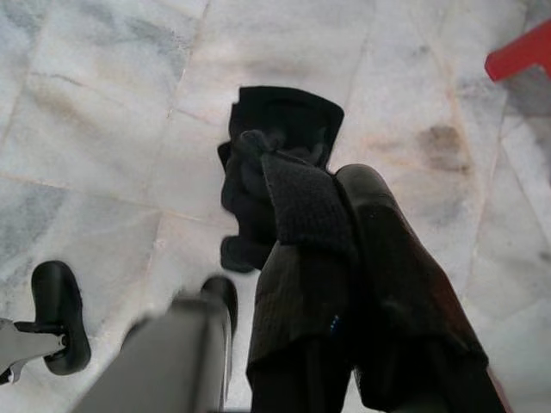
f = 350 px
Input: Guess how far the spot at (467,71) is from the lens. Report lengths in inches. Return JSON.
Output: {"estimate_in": 28}
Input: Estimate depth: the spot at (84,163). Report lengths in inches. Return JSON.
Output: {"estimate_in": 25}
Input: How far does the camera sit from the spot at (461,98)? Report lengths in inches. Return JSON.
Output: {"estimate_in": 28}
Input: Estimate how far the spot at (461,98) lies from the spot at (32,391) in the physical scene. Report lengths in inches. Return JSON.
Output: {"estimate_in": 38}
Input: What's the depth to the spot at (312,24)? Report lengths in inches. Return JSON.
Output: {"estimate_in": 27}
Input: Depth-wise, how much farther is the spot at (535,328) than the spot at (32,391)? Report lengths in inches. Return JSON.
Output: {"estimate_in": 4}
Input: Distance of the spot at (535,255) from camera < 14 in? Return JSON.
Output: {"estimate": false}
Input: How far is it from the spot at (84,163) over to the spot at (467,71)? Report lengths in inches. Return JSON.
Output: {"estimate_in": 30}
